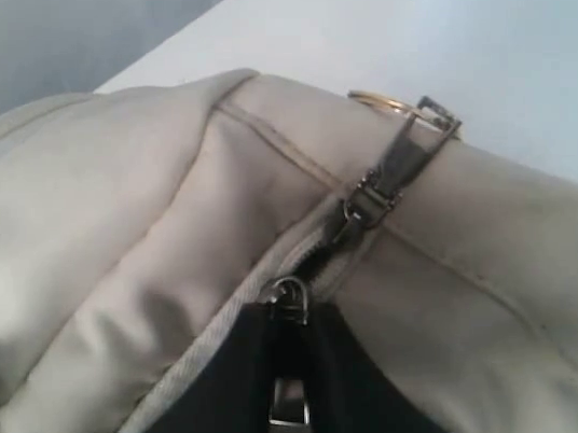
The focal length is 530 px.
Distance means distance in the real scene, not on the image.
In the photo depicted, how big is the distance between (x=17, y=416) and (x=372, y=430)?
0.091 m

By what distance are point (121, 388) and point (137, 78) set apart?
337mm

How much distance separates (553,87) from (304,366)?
14.67 inches

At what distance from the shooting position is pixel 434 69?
405mm

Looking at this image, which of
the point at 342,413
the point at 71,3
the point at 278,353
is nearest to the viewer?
the point at 342,413

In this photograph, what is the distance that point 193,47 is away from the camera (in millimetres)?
427

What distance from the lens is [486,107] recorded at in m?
0.386

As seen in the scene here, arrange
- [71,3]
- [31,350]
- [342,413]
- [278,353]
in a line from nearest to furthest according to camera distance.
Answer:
[342,413] < [278,353] < [31,350] < [71,3]

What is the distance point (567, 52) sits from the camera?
40.9cm

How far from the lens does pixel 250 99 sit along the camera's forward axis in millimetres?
140

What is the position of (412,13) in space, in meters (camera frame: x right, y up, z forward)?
(0.101, 0.167, 0.436)

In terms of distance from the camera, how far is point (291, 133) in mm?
135

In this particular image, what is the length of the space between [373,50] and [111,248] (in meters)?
0.341

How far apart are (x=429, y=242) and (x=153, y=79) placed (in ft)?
1.085

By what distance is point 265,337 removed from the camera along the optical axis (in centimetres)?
9.8

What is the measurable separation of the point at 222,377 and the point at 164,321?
40mm

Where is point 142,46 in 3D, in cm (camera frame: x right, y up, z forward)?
(-13.1, 15.3, 47.4)

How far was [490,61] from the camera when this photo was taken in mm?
407

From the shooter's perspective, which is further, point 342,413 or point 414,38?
point 414,38

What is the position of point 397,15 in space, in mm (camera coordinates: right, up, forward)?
(89, 165, 435)

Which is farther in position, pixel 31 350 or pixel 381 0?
pixel 381 0

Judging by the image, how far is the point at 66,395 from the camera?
0.120 m
